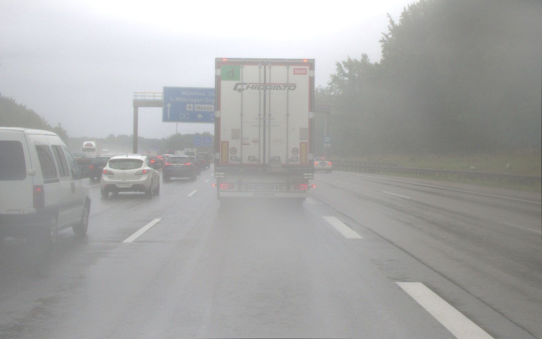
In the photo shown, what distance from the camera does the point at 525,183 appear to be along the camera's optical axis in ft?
173

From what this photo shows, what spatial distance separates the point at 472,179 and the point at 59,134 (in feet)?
157

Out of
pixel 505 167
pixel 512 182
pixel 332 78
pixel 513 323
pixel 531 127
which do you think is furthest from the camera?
pixel 531 127

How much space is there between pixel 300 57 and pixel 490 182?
33521mm

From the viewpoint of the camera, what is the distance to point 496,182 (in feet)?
180

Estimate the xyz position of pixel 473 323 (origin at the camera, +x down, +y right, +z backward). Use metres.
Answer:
(1.41, 1.84, -8.71)

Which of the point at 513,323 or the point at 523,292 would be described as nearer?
the point at 513,323

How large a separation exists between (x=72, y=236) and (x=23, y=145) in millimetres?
1490

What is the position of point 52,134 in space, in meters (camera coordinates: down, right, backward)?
(-0.50, -3.42, -15.26)

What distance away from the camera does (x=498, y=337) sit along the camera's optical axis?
786 centimetres

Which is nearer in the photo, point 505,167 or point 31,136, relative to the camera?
point 31,136

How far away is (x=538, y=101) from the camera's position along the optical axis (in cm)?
6856

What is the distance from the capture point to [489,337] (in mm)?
8074

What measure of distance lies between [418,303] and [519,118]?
6918cm

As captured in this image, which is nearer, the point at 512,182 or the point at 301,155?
the point at 301,155

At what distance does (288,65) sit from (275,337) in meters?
6.95

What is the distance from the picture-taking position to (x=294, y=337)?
24707 millimetres

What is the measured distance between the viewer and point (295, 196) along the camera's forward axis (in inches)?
986

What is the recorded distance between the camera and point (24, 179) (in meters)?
14.0

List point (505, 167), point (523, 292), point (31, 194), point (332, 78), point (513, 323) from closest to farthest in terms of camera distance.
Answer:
1. point (513, 323)
2. point (523, 292)
3. point (31, 194)
4. point (332, 78)
5. point (505, 167)

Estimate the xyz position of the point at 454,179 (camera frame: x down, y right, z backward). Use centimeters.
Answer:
(89, 1242, -6473)

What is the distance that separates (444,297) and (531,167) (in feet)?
153

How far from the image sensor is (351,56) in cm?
2495
